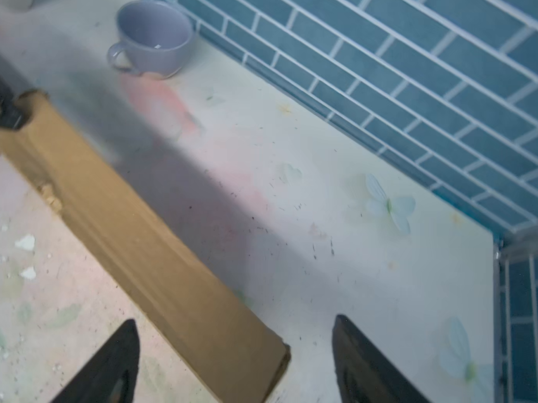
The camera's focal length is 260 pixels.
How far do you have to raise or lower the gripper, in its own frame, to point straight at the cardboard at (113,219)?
2.1 centimeters down
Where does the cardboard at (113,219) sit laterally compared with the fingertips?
8.4 centimeters to the left
